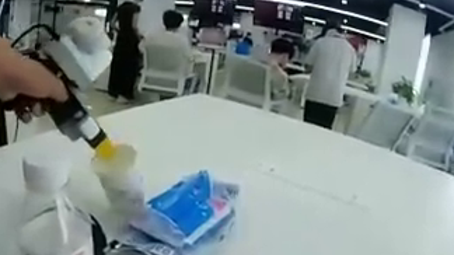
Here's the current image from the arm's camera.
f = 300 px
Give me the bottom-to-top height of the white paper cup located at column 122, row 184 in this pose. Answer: It's 9.3 cm tall.
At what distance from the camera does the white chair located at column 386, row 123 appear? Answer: About 141.2 cm.
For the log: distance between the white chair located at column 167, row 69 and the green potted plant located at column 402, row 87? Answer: 277.3 cm
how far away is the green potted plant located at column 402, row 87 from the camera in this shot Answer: Estimated at 280.6 cm.
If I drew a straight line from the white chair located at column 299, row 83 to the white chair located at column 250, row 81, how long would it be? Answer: Roughly 53.1 cm.
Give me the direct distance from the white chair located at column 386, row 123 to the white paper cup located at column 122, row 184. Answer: Somewhere around 158.1 cm.
